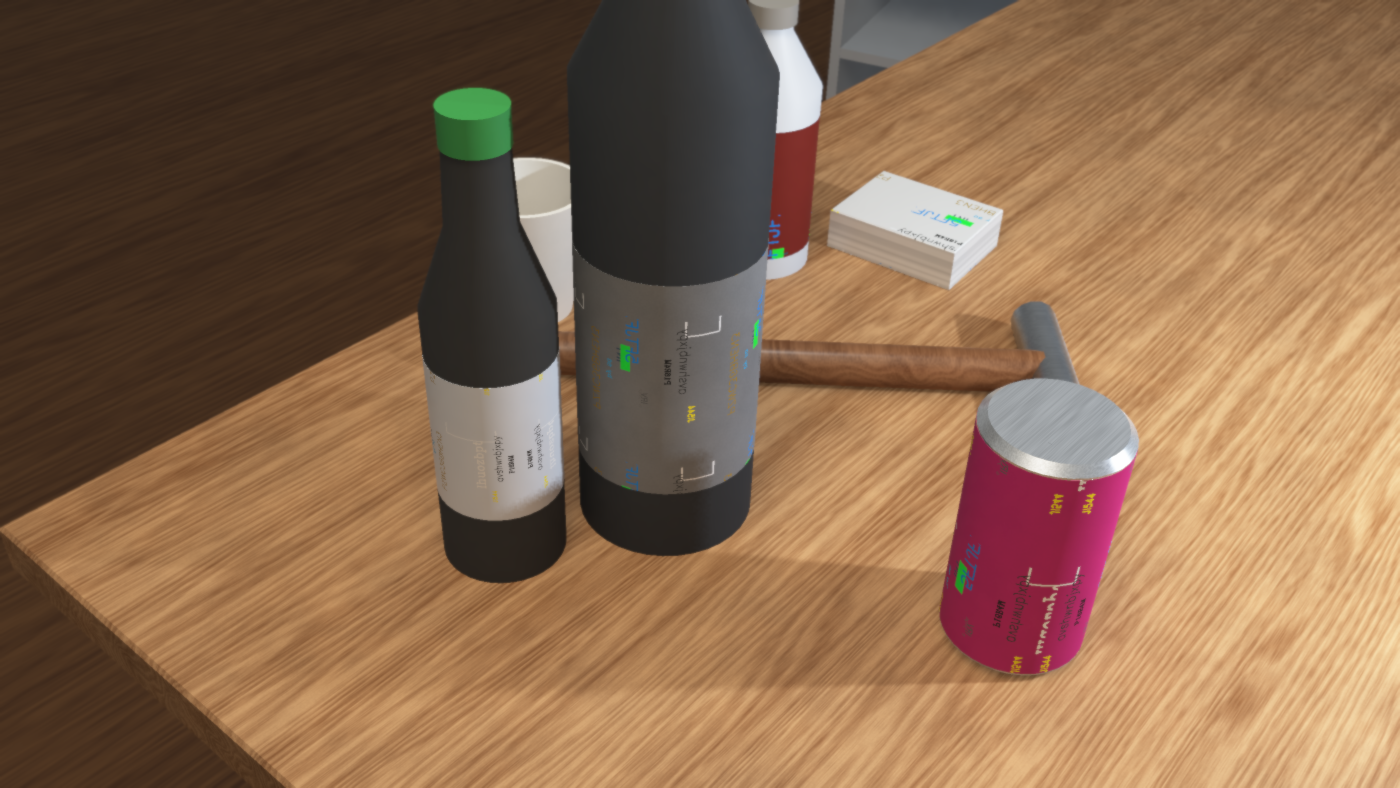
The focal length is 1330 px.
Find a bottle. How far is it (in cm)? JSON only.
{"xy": [491, 356], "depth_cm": 55.7}
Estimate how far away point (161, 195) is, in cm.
225.4
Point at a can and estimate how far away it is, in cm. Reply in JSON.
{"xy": [1035, 523], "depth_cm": 54.2}
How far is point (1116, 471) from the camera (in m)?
0.530
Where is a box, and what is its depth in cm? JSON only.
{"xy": [914, 229], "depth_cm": 86.5}
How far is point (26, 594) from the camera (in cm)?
150.2
